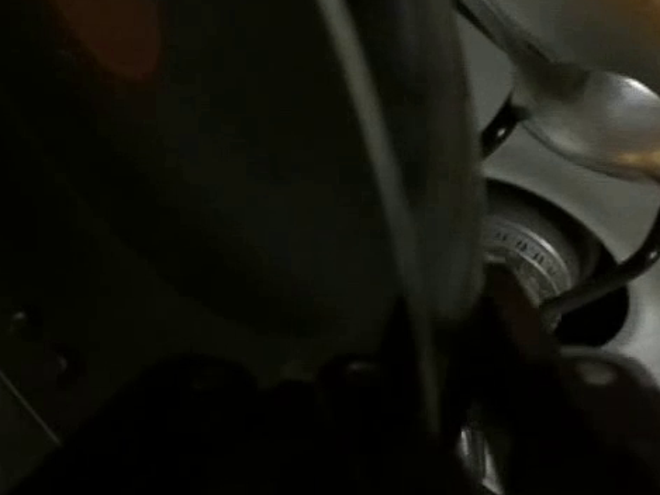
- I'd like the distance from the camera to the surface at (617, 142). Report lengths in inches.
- Maybe 12 in.
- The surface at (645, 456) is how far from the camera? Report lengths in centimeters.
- It's 11 cm away.
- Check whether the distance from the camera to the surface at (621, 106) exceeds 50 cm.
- nope
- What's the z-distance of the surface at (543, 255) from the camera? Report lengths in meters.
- Around 0.38 m.
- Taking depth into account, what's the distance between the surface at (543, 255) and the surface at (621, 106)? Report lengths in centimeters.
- Around 10 cm, point to point.
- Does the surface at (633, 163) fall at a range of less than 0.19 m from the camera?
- nope
